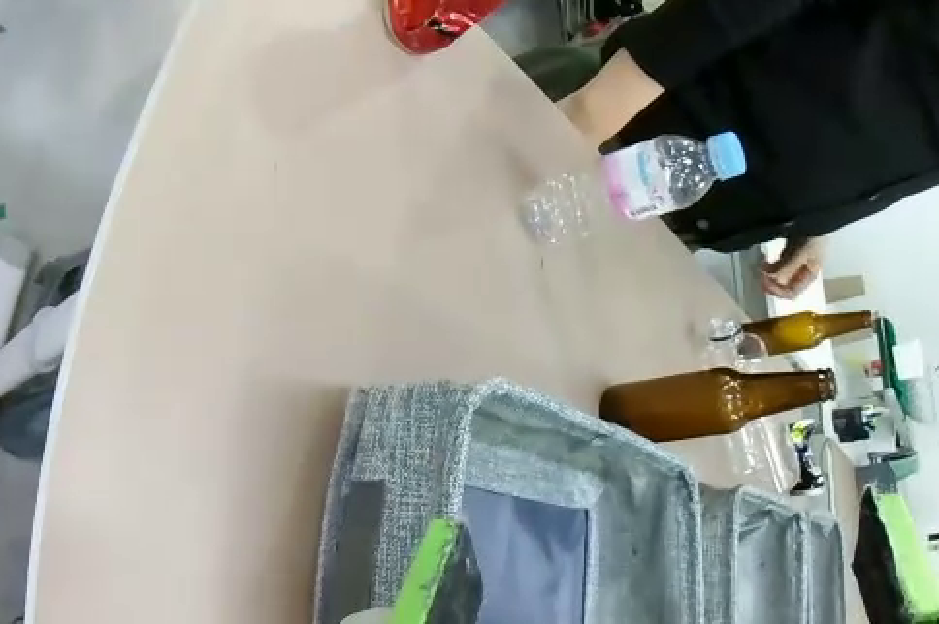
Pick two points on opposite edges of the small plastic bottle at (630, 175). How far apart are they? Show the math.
True size ~ 5.1 cm
Opposite edges: (623, 149), (643, 217)
Size in pixels = sqrt((643 - 623)**2 + (217 - 149)**2) = 71 px
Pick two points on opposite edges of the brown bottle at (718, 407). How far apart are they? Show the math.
True size ~ 5.0 cm
Opposite edges: (713, 369), (722, 432)
Size in pixels = sqrt((722 - 713)**2 + (432 - 369)**2) = 64 px
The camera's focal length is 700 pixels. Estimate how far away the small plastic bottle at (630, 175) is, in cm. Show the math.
Distance = focal length * true size / size in pixels = 700 * 5.1 / 71 = 50.3 cm
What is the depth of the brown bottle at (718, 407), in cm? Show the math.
Distance = focal length * true size / size in pixels = 700 * 5.0 / 64 = 54.7 cm
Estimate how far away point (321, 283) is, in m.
0.354
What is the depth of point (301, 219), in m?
0.349
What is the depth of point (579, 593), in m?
0.488
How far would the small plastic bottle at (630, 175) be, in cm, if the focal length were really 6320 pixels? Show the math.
Distance = focal length * true size / size in pixels = 6320 * 5.1 / 71 = 454.0 cm
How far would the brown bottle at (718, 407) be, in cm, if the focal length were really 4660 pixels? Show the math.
Distance = focal length * true size / size in pixels = 4660 * 5.0 / 64 = 364.1 cm
